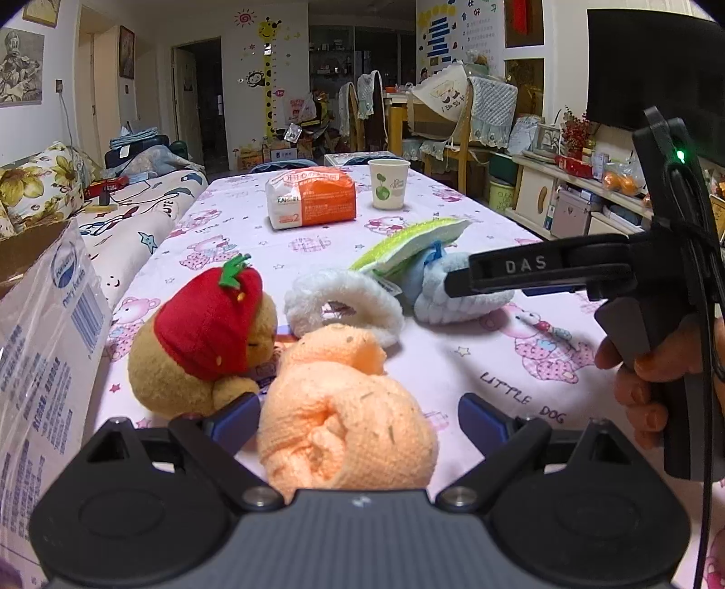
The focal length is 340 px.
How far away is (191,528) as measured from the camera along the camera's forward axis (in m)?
0.05

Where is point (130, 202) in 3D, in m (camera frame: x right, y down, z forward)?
(-0.929, -0.468, 1.083)

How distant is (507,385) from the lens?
20.5 centimetres

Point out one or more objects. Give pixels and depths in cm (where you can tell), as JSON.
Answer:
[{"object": "table", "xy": [499, 363], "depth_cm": 22.2}, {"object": "clear plastic package", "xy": [41, 345]}, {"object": "red strawberry hat", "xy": [204, 335], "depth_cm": 14.4}, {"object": "orange rolled towel", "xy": [345, 422]}, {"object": "blue band", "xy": [453, 304]}, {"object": "sofa", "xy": [113, 218]}]

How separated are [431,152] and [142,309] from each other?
2032 mm

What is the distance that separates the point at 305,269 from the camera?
0.34m

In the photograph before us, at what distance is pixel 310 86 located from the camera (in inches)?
131.67

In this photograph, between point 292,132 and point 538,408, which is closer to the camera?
point 538,408

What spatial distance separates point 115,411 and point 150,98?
398.5cm

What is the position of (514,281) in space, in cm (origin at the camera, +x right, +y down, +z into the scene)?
(6.3, -1.5, 12.8)

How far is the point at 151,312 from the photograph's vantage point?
285 mm

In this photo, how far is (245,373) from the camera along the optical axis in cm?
17.2

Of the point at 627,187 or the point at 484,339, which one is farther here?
the point at 627,187

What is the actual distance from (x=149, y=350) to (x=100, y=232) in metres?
1.01

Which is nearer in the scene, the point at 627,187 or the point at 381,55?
the point at 627,187

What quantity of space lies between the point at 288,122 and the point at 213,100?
1.21 meters

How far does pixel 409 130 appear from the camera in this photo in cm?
193.0

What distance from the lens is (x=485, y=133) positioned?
5.274 ft
